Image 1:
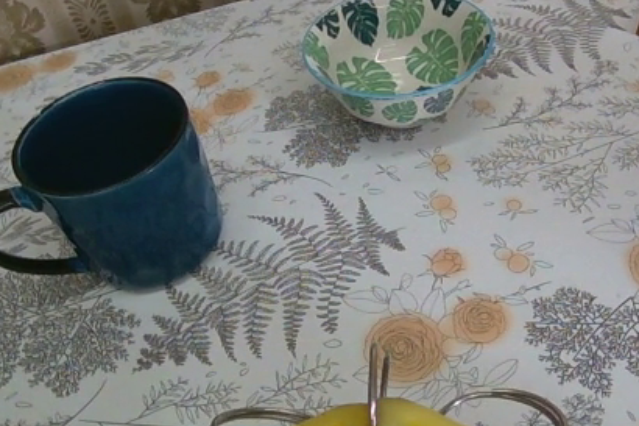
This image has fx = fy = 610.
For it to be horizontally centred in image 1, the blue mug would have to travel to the right.
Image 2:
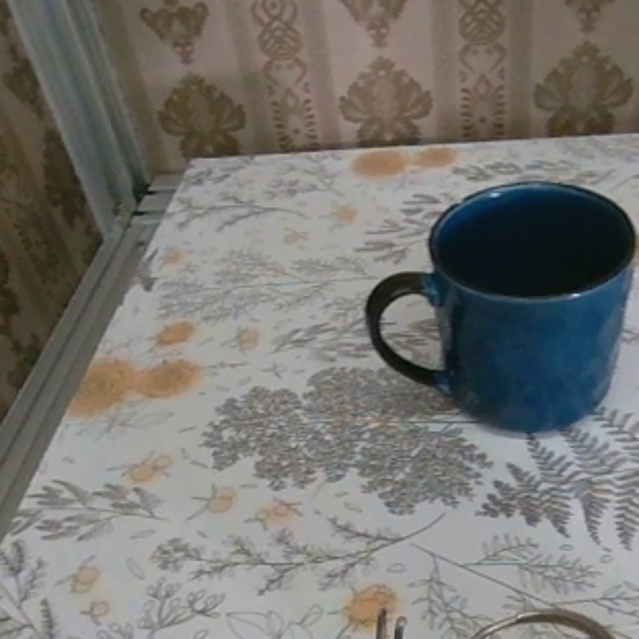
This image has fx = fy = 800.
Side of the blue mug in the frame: right.
